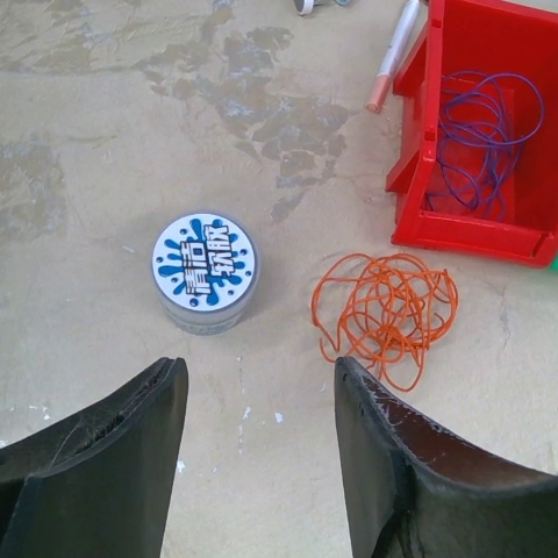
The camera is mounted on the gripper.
- Is the target, the round tin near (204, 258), left or right of where the fingers are?
- left
